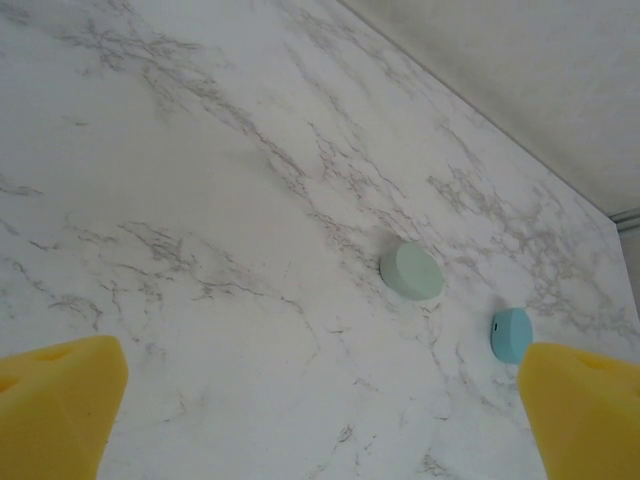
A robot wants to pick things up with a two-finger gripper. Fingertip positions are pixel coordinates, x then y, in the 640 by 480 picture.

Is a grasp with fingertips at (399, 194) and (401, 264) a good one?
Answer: No

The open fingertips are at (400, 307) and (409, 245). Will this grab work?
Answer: Yes

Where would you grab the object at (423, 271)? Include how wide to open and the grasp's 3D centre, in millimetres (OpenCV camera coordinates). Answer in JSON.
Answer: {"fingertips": [[403, 314], [406, 239]], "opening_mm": 72, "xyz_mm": [78, 32, 349]}

